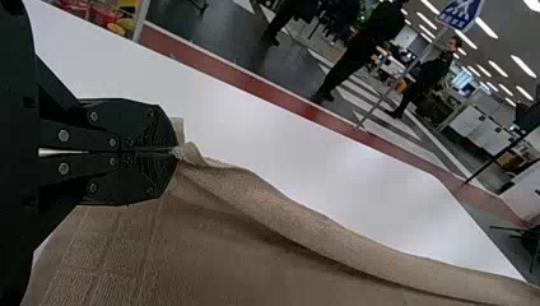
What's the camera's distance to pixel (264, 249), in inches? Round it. About 12 inches.
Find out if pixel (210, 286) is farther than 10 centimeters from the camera yes
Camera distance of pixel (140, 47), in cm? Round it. That's 50 centimeters.
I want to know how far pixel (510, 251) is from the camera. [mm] Roughly 3397 millimeters.
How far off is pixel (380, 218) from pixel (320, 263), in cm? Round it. They're about 23 centimeters apart.
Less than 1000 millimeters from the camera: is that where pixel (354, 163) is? yes
